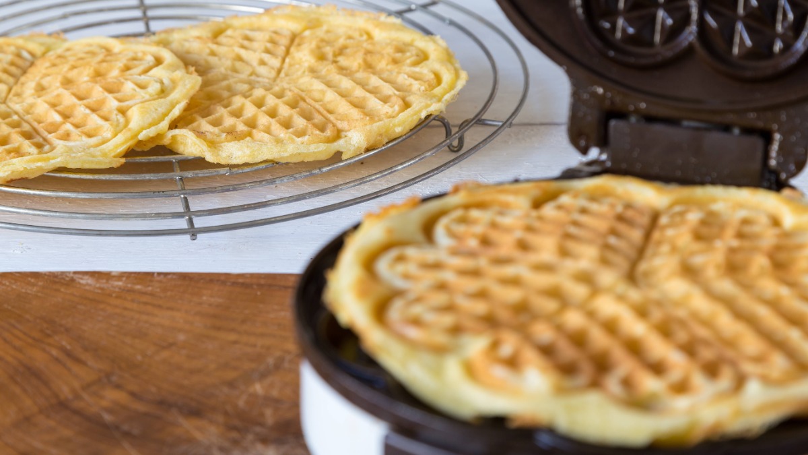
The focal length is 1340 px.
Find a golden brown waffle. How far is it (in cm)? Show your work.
Pixel: (306, 84)
Edge pixels: (138, 147), (460, 69)
Apparent size = sqrt((460 - 138)**2 + (147 - 69)**2) = 331 px
Actual size ~ 16.5 cm
Depth = focal length * actual size / apparent size = 1340 * 16.5 / 331 = 66.8 cm
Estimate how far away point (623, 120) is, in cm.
48.2
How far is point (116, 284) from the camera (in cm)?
52.9
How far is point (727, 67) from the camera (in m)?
0.46
